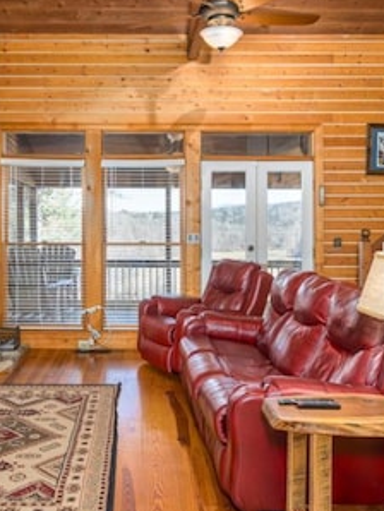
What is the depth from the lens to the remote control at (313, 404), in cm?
211.4
